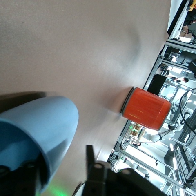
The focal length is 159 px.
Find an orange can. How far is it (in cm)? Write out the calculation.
Location: (146, 108)
Edge pixels: (138, 123), (152, 94)
Span in the image = sqrt((152 - 138)^2 + (123 - 94)^2) = 32 px
Actual span ≈ 16.6 cm
Depth = focal length * actual span / span in the image = 159 * 16.6 / 32 = 82.5 cm
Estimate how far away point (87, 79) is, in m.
0.31
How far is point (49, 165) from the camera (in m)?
0.12
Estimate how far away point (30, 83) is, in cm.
18.0
